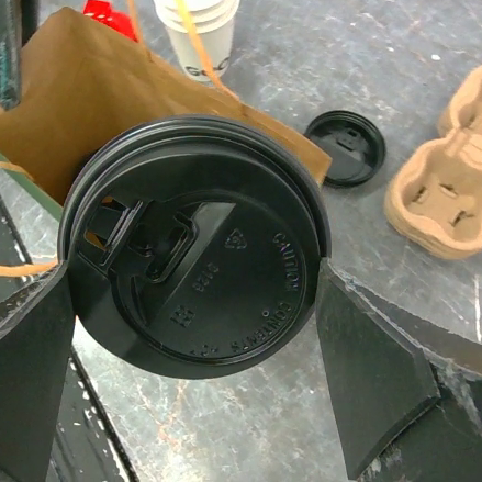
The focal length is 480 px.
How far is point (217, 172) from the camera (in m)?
0.134
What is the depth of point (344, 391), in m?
0.118
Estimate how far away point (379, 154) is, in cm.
53.0
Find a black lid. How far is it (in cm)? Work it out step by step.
Location: (342, 131)
Endpoints: (334, 111), (364, 183)
Apparent size = √((364 − 334)² + (183 − 111)²) = 78 px
Real size ≈ 9.2 cm
Depth = focal length × real size ÷ apparent size = 480 × 9.2 ÷ 78 = 56.6 cm
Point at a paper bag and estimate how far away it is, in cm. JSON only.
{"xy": [102, 86], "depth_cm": 35.5}
